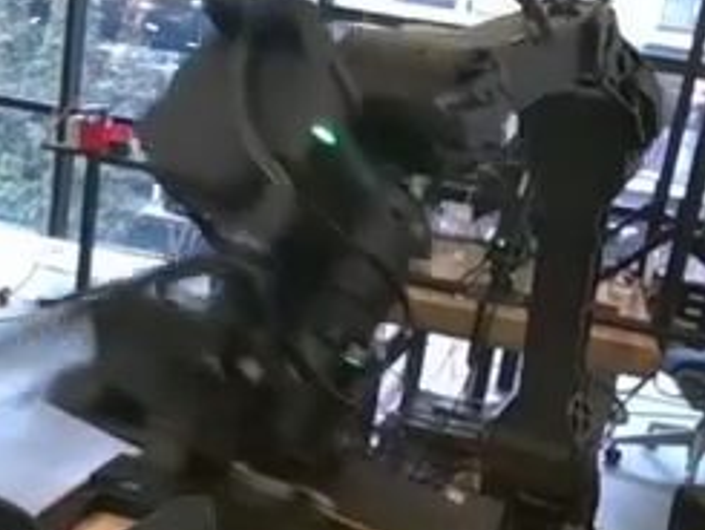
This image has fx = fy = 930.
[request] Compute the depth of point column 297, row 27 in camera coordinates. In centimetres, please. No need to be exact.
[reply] 31
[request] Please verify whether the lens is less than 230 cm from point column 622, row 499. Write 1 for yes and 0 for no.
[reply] 0
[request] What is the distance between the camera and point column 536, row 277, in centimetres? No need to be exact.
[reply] 65
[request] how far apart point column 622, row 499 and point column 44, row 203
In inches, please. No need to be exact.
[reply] 137
